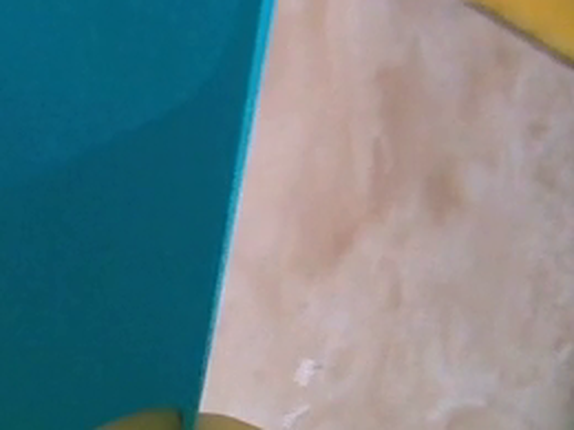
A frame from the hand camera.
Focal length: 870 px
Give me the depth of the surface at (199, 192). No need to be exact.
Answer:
Approximately 9 cm.
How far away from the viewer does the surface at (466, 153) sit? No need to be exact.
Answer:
Estimated at 27 cm.
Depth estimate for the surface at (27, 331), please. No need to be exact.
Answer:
The camera is 9 cm from the surface at (27, 331).
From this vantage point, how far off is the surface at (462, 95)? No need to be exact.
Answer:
It's about 27 cm away.
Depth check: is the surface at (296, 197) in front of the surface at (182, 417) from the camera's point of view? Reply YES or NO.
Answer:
NO
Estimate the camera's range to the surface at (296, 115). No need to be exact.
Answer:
About 19 cm.
